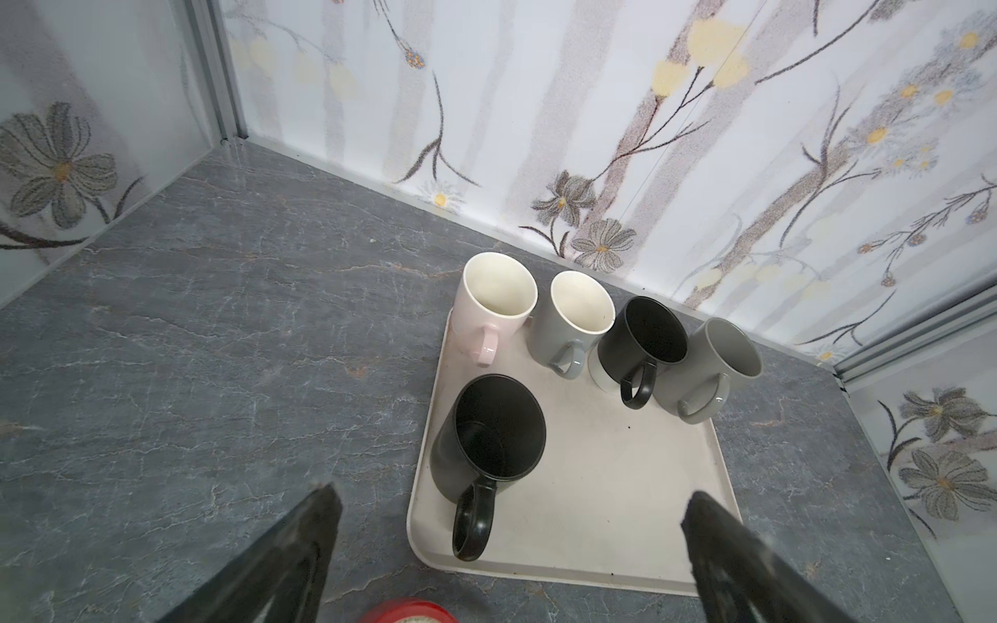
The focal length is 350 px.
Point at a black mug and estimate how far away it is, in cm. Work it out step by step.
Position in the image: (645, 329)
Edges: (612, 380), (671, 311)
Size in the image = √((671 − 612)² + (380 − 311)²) = 91 px
Real size ≈ 10.7 cm
Depth = focal length × real size ÷ size in the image = 350 × 10.7 ÷ 91 = 41.2 cm
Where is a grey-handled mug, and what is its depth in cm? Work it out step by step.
Position in the image: (694, 386)
Edges: (665, 408), (746, 336)
Size in the image = √((746 − 665)² + (408 − 336)²) = 108 px
Real size ≈ 13.1 cm
Depth = focal length × real size ÷ size in the image = 350 × 13.1 ÷ 108 = 42.5 cm
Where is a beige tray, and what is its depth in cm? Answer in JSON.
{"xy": [587, 520], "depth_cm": 34.7}
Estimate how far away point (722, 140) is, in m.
0.465
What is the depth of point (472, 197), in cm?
55.9
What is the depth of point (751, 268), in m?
0.591
